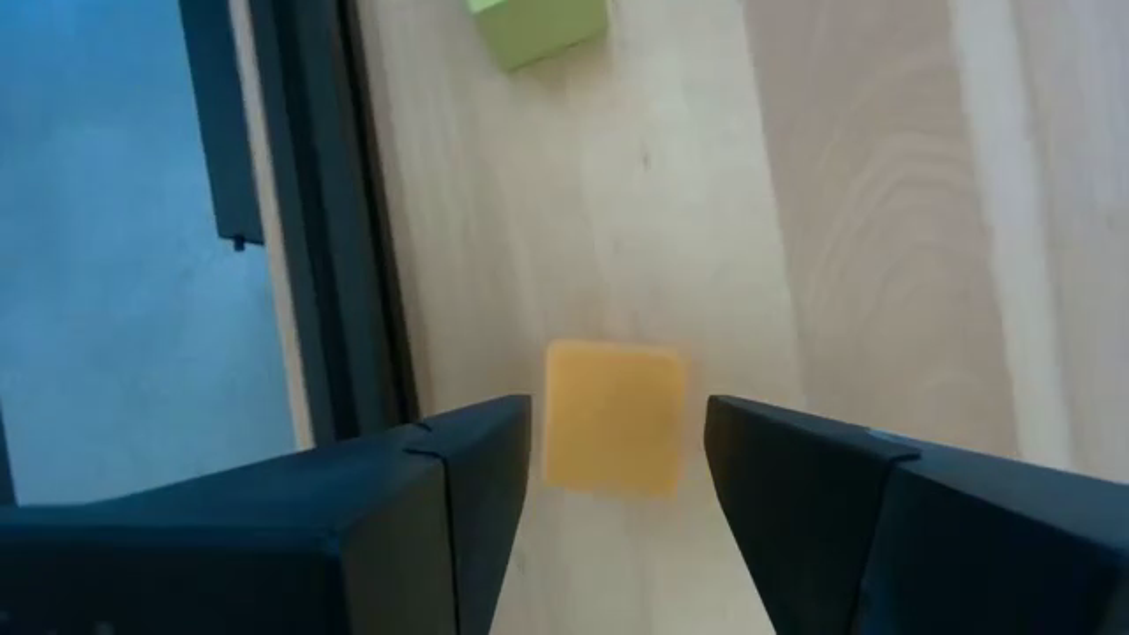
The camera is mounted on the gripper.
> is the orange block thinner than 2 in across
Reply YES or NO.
YES
